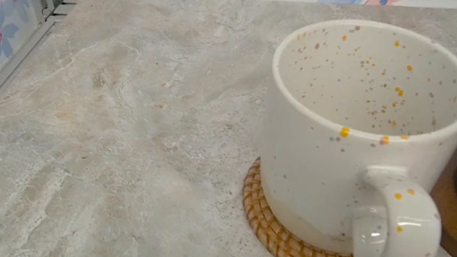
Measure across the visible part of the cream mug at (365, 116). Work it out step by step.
Actual size ≈ 11.8 cm
Opposite edges: (327, 251), (391, 25)
Apparent size = √((391 − 327)² + (251 − 25)²) = 235 px
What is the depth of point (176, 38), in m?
0.410
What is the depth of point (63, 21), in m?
0.453
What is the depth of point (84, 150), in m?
0.305
